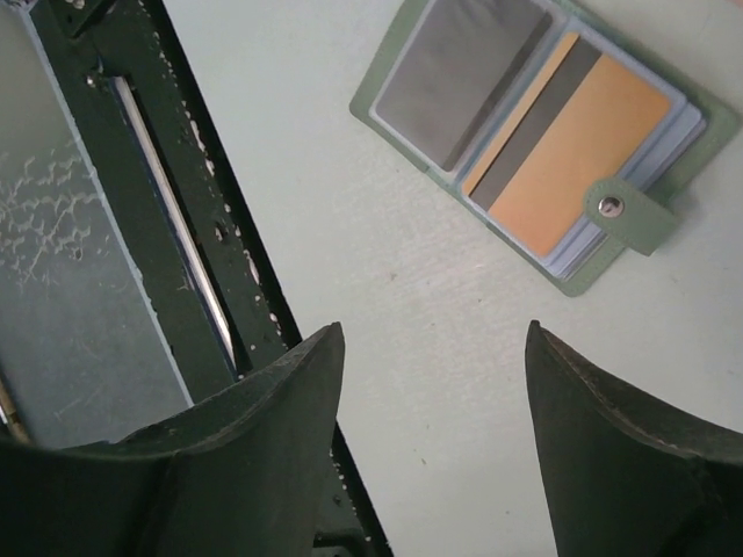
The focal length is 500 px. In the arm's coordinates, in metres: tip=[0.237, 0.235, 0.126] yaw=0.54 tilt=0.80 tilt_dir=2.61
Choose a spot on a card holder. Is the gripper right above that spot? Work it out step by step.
Card holder: pixel (531, 109)
Where the gripper would land: (535, 268)
Offset right in the picture ≈ -0.002 m
Offset up in the picture ≈ 0.075 m
Picture right, in the arm's axes = (cos(yaw), sin(yaw)) = (cos(0.54), sin(0.54)) = (0.858, 0.514)
Picture up, in the arm's axes = (-sin(yaw), cos(yaw)) = (-0.514, 0.858)
Move = offset right × picture right + offset up × picture up = -0.002 × (0.858, 0.514) + 0.075 × (-0.514, 0.858) = (-0.040, 0.063) m
Target = tip + move = (0.237, 0.235) + (-0.040, 0.063) = (0.197, 0.298) m
Length of the move = √((-0.040)² + 0.063²) = 0.075 m
Lined up (within 0.02 m)? 0.075 ≥ 0.02, so no
